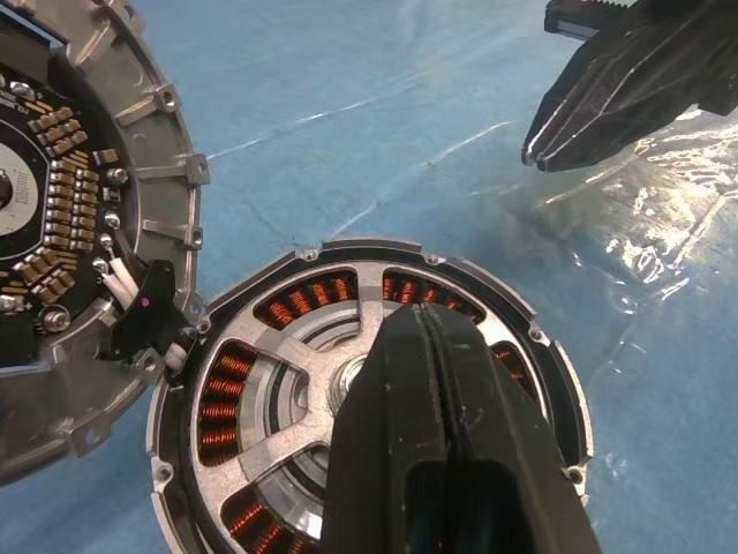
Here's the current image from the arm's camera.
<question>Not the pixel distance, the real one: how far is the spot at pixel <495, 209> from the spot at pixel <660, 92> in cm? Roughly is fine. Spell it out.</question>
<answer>Nine centimetres</answer>
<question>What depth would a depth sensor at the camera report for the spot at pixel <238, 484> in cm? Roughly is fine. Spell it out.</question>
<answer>Ten centimetres</answer>
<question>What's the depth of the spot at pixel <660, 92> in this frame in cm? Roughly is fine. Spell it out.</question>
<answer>Twelve centimetres</answer>
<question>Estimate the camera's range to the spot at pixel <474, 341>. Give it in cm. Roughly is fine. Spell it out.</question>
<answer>Eight centimetres</answer>
